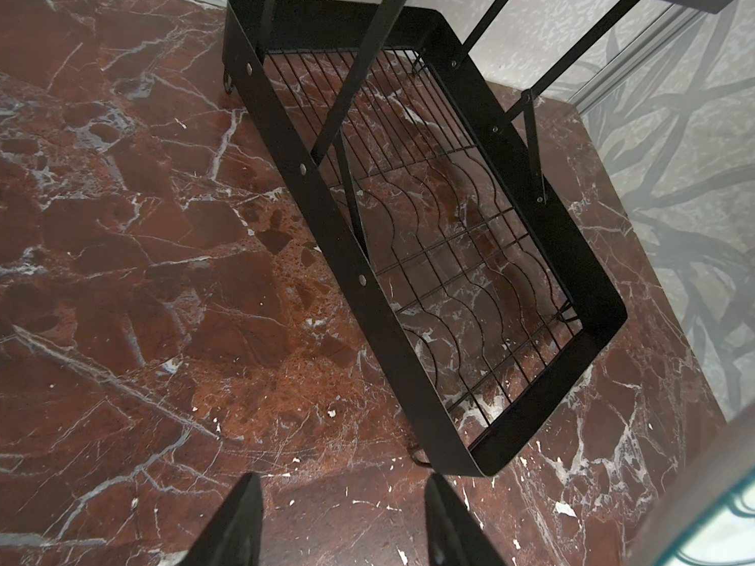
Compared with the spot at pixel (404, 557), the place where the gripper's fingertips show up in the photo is higher.
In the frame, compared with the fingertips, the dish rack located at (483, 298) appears higher.
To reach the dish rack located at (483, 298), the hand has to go right.
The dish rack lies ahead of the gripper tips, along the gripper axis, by 28.6 cm.
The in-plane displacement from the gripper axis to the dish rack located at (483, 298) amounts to 15.5 cm to the right and 8.6 cm down.
